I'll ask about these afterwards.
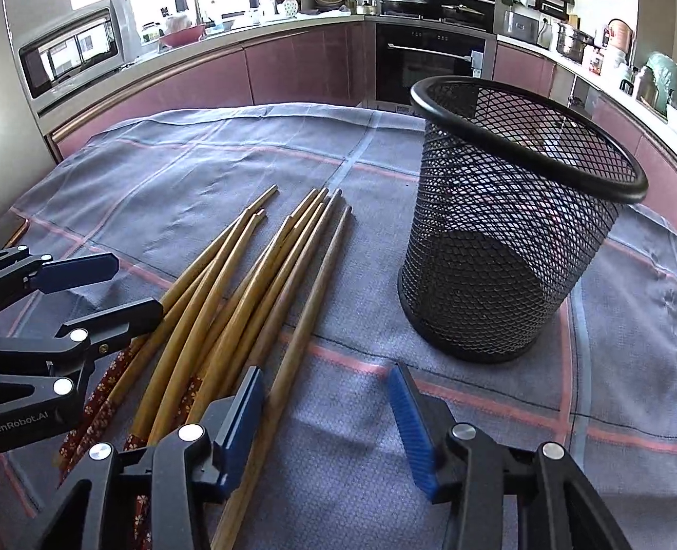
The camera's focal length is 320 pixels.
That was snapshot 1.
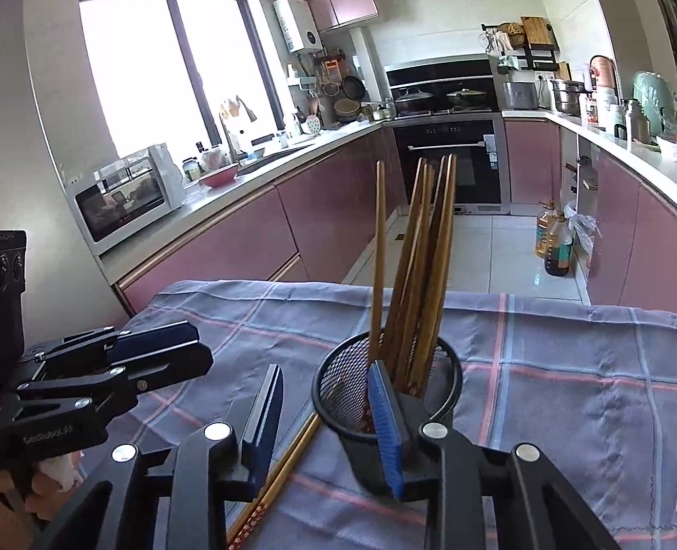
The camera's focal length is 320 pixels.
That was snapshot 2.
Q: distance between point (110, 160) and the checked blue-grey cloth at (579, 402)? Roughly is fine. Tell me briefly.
Roughly 1591 mm in a straight line.

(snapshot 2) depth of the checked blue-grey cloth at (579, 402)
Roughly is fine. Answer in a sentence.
I'd estimate 192 mm.

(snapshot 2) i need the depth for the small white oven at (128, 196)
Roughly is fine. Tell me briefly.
Close to 798 mm.

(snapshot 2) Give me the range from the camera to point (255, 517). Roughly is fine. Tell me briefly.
183 mm.

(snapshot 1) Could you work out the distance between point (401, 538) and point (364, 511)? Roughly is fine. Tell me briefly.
~18 mm

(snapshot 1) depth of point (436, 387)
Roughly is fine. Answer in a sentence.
It's 118 mm away.

